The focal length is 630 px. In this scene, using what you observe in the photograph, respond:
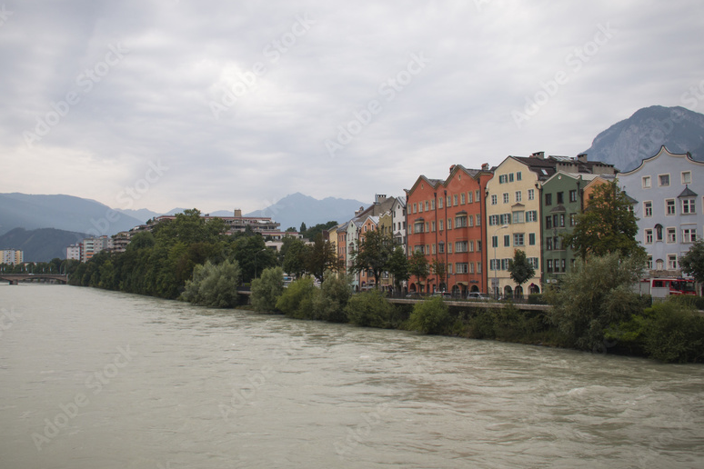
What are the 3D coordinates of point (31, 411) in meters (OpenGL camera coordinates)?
(-10.44, -5.77, -19.69)

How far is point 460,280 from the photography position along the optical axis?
70.8 meters

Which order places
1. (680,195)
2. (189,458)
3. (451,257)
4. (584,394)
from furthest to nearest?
(451,257)
(680,195)
(584,394)
(189,458)

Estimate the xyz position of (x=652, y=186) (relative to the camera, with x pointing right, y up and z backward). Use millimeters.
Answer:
(24820, 3915, -53534)

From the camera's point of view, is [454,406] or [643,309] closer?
[454,406]

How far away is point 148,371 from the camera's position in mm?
28348

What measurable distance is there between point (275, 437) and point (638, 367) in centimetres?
2030

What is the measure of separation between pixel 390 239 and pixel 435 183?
12.2 meters

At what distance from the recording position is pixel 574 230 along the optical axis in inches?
1726

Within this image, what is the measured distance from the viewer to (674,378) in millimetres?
27105

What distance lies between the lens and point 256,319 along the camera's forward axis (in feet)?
205

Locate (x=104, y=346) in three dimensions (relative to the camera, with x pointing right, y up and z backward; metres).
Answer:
(-15.31, -6.95, -37.69)

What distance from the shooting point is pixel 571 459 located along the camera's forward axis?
15952 millimetres

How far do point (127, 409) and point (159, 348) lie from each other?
57.5 ft

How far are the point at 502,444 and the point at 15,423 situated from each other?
1417cm

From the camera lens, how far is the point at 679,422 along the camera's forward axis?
1978cm

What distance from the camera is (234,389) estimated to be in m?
24.2

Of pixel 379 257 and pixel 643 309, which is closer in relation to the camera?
pixel 643 309

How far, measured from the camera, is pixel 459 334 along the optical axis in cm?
4448

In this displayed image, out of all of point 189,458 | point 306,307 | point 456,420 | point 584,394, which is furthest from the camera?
point 306,307

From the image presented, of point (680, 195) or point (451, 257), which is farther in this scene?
point (451, 257)

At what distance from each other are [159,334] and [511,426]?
1299 inches

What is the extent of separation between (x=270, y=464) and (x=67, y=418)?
789 centimetres
